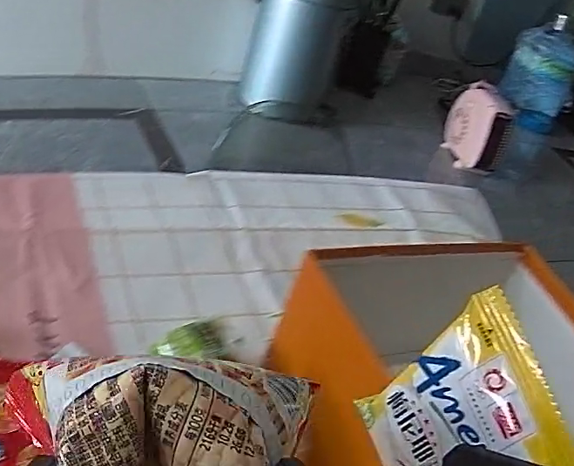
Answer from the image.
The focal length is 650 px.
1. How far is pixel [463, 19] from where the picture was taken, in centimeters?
Looks like 250.6 centimeters.
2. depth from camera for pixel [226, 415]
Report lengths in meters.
Estimated at 0.137 meters.
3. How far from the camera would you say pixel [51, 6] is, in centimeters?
It's roughly 158.3 centimeters from the lens.
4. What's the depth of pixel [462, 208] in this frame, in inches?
Close to 31.7 inches.
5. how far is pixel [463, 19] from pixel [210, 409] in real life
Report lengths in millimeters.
Looks like 2650 millimeters.
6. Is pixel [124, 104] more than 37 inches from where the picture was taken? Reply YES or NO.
YES
